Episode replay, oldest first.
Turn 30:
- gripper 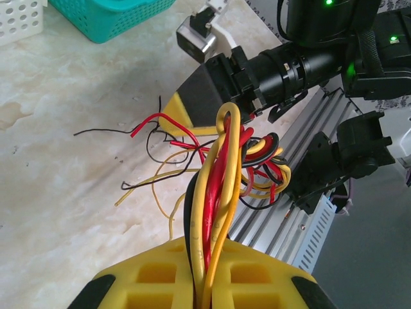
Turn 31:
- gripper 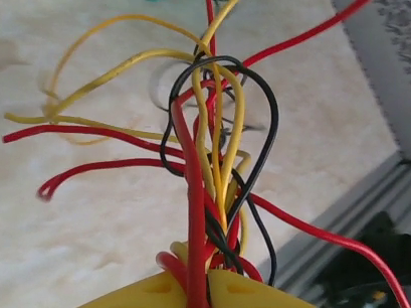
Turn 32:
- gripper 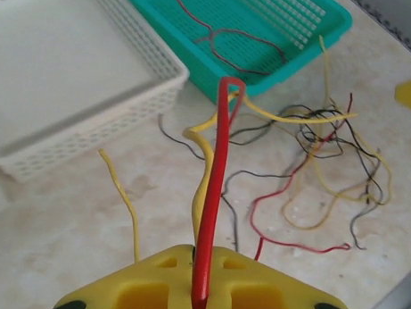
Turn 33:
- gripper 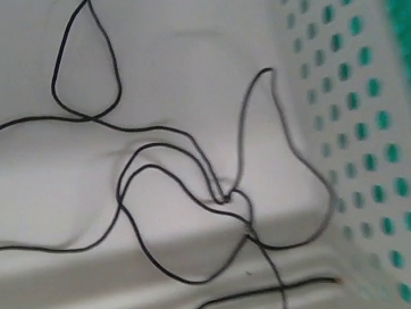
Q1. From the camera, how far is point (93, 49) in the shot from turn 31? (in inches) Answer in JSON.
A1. {"estimate_in": 14.8}

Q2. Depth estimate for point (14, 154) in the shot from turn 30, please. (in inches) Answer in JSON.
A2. {"estimate_in": 11.0}

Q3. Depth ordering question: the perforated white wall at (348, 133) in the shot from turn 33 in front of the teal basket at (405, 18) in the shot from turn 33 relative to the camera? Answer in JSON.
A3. {"estimate": false}

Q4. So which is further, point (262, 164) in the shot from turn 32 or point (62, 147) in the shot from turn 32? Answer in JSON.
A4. {"estimate": "point (262, 164) in the shot from turn 32"}

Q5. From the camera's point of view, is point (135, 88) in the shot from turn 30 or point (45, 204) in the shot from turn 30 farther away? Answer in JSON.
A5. {"estimate": "point (135, 88) in the shot from turn 30"}

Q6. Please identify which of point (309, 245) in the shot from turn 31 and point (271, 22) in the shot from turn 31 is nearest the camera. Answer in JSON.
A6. {"estimate": "point (309, 245) in the shot from turn 31"}

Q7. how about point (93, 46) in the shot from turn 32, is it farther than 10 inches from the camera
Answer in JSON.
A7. {"estimate": true}

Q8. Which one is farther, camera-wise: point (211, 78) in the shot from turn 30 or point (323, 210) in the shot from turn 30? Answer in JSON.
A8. {"estimate": "point (323, 210) in the shot from turn 30"}

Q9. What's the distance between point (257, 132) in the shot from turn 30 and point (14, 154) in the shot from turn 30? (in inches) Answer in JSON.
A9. {"estimate_in": 14.6}

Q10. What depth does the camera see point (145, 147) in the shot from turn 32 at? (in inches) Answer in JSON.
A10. {"estimate_in": 19.0}

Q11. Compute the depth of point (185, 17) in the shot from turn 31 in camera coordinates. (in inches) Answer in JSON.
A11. {"estimate_in": 18.3}

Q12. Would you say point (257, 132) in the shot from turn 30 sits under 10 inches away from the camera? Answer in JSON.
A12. {"estimate": false}

